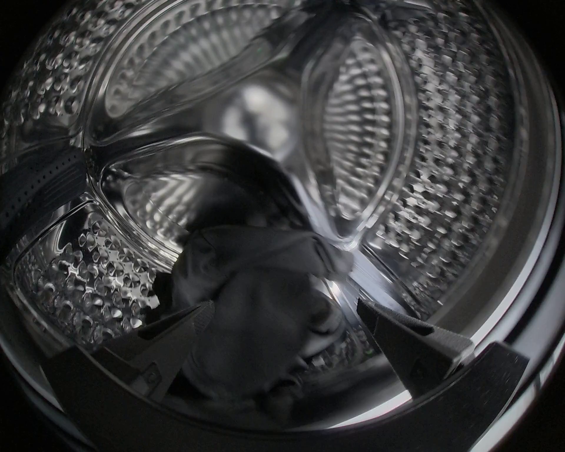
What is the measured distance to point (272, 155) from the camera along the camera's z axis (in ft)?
0.527

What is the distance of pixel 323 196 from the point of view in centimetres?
21.0

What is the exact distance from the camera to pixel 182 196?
0.579 ft

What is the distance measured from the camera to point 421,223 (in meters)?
0.212

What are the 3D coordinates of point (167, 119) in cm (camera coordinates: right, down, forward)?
(-12.4, -11.5, 11.9)

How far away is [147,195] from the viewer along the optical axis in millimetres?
163

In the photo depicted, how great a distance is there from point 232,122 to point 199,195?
0.098m

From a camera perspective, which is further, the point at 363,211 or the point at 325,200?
the point at 363,211

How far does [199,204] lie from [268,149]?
0.369ft

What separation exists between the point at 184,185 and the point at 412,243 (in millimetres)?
374

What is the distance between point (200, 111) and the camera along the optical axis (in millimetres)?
122

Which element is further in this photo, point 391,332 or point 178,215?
point 178,215

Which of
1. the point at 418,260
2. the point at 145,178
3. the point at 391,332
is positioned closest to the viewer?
the point at 391,332

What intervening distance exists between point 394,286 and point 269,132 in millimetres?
329

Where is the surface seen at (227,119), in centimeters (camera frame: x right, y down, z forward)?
(-5.6, -10.9, 13.2)

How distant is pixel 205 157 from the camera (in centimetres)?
15.3

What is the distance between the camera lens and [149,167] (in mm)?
148
